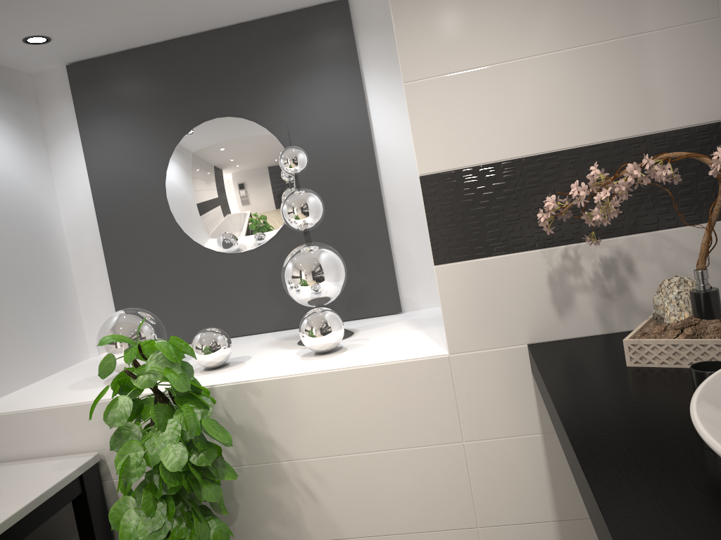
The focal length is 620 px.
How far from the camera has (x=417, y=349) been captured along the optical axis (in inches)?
80.8

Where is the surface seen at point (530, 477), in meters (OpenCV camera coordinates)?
(0.52, 0.70, 1.92)

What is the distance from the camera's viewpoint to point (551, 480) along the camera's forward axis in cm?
191

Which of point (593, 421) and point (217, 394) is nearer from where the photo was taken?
point (593, 421)

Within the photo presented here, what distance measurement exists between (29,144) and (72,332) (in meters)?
0.90

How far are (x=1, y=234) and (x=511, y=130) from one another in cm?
212

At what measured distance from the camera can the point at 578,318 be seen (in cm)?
186

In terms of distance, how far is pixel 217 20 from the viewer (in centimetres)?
269

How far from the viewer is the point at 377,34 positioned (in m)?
2.71

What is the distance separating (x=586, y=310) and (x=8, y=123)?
252 centimetres

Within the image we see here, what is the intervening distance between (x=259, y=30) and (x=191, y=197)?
2.64 feet

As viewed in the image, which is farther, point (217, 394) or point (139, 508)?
point (217, 394)

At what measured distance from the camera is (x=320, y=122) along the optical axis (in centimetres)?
275

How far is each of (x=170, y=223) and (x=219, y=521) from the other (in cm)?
150

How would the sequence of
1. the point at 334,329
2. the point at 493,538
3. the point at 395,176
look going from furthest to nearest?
the point at 395,176
the point at 334,329
the point at 493,538

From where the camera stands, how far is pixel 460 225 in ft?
6.19

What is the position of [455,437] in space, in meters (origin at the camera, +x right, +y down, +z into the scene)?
(0.30, 0.59, 1.95)

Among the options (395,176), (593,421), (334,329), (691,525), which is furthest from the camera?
(395,176)

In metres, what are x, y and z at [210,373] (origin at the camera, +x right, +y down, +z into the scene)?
(-0.54, 0.45, 2.25)

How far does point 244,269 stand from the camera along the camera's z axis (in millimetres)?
2870

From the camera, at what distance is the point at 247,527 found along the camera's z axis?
2087 mm

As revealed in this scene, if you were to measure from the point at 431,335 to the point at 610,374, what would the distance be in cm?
83

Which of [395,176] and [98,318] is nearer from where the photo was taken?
[395,176]
